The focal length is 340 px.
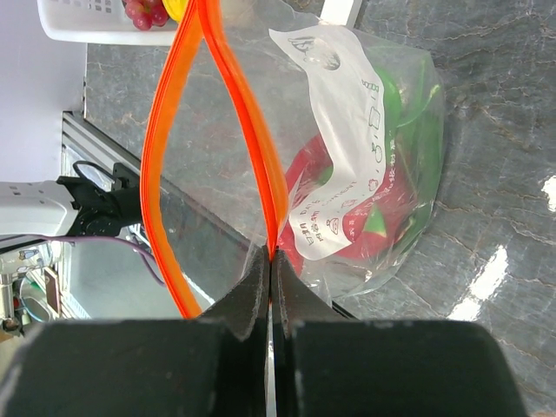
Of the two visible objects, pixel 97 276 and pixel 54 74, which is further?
pixel 97 276

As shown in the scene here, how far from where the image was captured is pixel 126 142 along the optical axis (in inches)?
23.70

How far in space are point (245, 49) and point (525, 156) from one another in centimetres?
31.2

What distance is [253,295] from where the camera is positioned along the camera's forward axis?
0.092 m

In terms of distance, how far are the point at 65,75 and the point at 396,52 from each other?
668mm

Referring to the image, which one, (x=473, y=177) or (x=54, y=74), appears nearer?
(x=473, y=177)

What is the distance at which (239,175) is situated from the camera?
0.460m

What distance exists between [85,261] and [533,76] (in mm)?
873

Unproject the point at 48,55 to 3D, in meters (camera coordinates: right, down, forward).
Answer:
(-0.435, -0.294, 0.641)

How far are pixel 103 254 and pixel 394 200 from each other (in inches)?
25.57

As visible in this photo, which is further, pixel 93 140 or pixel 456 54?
pixel 93 140

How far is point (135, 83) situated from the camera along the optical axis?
550 mm

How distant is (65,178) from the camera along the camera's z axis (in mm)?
478

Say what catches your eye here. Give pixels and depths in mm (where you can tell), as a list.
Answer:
- zipper (245, 122)
- zip-top bag (408, 130): 299 mm

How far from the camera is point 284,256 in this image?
0.133m

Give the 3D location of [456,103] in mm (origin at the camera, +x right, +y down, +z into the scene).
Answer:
(157, -92, 294)

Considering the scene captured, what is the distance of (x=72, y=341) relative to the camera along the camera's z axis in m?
0.033

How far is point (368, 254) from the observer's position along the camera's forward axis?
1.134 ft
